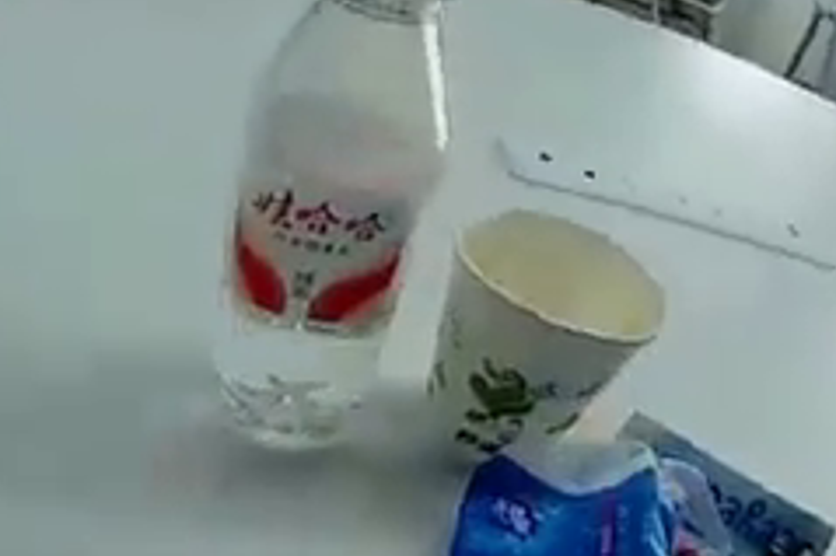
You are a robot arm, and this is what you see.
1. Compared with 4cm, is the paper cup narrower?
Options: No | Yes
No
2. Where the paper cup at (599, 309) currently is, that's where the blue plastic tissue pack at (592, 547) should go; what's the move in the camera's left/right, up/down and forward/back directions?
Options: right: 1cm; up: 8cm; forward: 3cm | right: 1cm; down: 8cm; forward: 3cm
right: 1cm; up: 8cm; forward: 3cm
